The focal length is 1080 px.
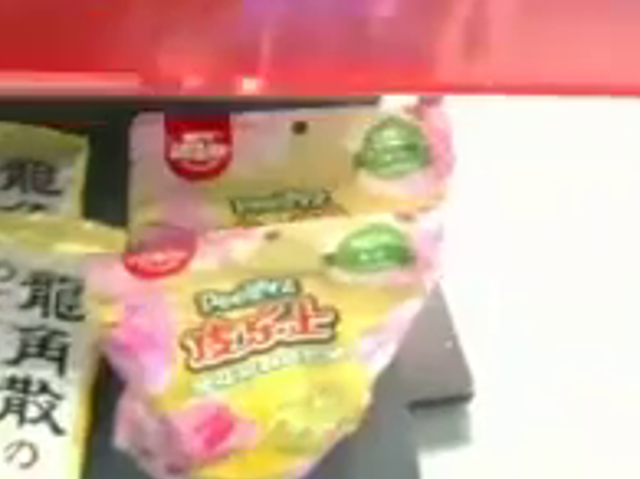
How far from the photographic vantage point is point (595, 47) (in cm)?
31.3

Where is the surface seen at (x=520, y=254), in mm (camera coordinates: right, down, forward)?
(267, 22, 1487)

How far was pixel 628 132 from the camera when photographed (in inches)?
65.45

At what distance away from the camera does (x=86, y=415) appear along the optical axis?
0.63 metres

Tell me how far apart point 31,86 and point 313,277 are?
26.7 centimetres

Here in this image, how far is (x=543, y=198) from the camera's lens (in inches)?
61.11

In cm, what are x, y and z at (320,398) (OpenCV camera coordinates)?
(0.0, 8.9, 59.9)

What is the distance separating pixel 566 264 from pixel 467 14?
48.57 inches

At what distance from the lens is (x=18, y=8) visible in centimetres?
26.7

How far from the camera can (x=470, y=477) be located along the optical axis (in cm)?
129.1

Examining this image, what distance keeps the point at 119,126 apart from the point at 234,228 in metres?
0.28

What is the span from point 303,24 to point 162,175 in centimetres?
25.9

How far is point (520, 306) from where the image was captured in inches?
56.64

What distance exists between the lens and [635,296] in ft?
4.89

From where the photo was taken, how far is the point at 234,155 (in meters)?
0.54

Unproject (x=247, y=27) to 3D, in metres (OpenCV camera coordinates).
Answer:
(-0.019, -0.056, 0.286)

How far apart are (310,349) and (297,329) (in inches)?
0.70
